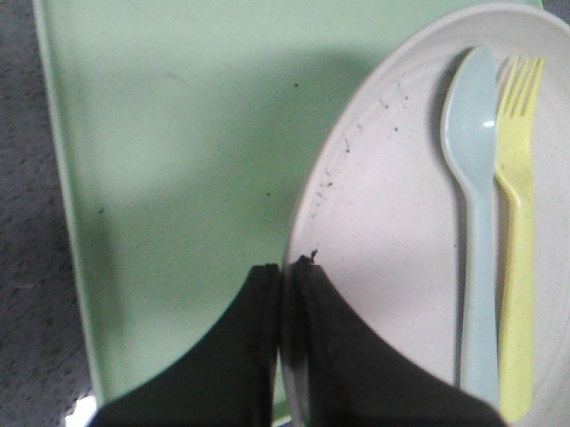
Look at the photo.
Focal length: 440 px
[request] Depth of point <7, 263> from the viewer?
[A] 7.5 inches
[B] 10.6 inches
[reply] A
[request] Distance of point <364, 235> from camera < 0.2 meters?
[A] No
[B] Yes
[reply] B
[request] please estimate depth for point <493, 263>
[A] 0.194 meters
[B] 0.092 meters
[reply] A
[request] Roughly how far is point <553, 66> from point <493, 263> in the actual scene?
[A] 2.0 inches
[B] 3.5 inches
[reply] B
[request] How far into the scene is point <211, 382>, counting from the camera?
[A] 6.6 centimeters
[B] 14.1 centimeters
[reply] A
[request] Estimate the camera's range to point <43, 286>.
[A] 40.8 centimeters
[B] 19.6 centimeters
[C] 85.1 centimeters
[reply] B
